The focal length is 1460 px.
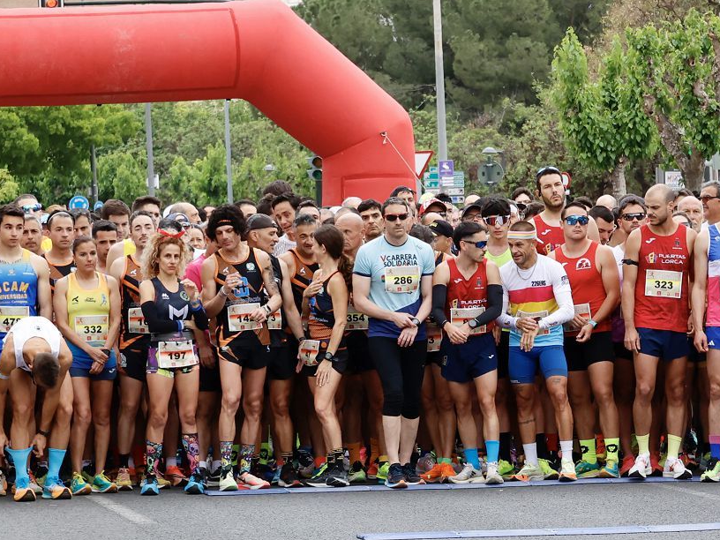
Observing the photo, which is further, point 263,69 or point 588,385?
point 263,69

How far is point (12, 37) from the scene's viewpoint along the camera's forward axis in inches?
566

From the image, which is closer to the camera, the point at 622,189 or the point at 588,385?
the point at 588,385

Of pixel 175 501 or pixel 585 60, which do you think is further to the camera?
pixel 585 60

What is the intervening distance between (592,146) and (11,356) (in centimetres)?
2732

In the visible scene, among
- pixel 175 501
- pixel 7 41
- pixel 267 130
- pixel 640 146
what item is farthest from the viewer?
pixel 267 130

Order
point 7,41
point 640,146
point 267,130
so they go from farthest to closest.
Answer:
point 267,130
point 640,146
point 7,41

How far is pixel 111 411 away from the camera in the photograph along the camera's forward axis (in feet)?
33.3

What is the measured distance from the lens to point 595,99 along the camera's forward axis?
115 feet

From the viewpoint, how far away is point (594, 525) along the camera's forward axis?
8135mm

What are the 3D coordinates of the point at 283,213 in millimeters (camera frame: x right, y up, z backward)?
(-597, 445, -11419)

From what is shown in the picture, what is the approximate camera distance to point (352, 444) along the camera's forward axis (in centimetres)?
1036

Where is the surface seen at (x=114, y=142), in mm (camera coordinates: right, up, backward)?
(-7717, 4004, -45822)

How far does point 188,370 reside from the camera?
380 inches

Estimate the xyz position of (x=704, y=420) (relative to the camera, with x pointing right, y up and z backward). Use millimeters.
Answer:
(2443, -1067, -10358)

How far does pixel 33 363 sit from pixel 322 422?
6.39ft

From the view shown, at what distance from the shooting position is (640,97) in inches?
1333

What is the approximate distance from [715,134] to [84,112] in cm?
2082

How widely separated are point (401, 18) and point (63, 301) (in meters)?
49.5

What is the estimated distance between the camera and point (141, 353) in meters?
9.83

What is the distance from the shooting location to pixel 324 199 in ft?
53.2

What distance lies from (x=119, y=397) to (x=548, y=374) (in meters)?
2.95

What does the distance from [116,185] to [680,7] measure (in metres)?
30.8
